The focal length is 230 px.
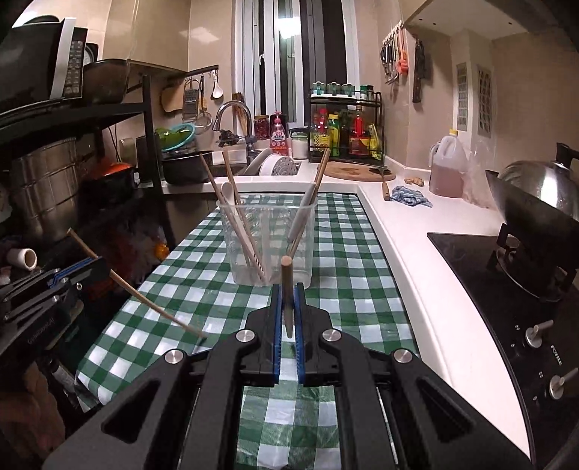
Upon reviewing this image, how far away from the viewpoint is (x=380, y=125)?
1055 millimetres

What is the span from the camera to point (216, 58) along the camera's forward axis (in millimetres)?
1076

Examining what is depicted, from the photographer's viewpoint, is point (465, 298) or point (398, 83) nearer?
point (465, 298)

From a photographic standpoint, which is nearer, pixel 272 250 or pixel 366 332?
pixel 366 332

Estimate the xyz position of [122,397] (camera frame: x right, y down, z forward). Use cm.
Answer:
(-5.0, 4.9, 4.2)

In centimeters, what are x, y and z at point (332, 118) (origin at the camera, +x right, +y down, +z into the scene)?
(22.9, -62.1, 111.0)

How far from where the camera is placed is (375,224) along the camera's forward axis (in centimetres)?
53.5

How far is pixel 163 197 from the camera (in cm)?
89.9

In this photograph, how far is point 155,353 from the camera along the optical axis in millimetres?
256

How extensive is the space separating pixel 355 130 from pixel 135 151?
1205 mm

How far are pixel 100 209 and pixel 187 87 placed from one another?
1.00 meters

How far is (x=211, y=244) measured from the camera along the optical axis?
53.4 cm

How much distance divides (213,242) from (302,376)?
0.52m

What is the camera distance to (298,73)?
1.17 metres

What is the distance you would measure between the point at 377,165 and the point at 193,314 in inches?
42.19

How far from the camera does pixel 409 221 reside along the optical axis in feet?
1.66

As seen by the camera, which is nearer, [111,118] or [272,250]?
[272,250]

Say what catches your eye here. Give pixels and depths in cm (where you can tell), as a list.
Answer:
- black hob (513, 309)
- white counter (411, 260): 35.9 cm
- lidded wok (543, 200)
